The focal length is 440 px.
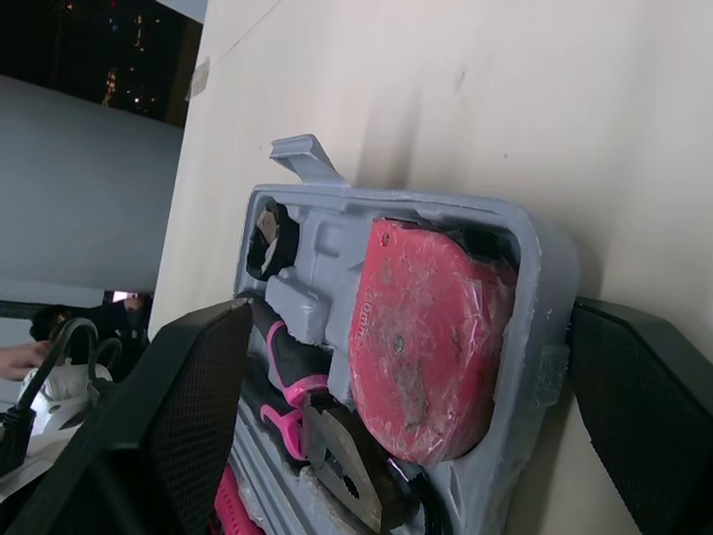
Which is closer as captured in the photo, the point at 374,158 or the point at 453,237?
the point at 453,237

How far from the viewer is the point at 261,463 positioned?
19.0 cm

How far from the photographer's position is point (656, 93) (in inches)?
3.36

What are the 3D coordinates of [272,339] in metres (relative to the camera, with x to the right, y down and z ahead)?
(-0.038, 0.030, 0.190)

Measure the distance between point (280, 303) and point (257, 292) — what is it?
4.4 centimetres

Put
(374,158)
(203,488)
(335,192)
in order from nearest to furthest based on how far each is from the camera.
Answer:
(203,488) < (335,192) < (374,158)

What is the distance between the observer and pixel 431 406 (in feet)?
0.32

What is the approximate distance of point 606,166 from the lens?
91mm

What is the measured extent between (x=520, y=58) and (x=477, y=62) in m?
0.02

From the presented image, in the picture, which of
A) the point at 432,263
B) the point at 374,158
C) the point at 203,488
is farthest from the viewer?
the point at 374,158

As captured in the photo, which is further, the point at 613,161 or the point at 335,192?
the point at 335,192

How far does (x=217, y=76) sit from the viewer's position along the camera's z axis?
0.51 m

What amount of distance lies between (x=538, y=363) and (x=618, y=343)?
0.02m

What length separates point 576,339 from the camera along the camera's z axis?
8.9 cm

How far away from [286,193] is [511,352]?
0.458 feet

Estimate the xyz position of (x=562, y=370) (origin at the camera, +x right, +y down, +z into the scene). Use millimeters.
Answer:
(42, 21, 91)

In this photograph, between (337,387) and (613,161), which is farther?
(337,387)

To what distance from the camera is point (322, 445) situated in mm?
149

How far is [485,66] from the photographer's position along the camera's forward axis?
0.411 ft

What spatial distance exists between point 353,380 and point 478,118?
84 millimetres

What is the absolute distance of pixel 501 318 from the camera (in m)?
0.09

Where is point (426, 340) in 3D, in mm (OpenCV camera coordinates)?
(15, 16, 101)
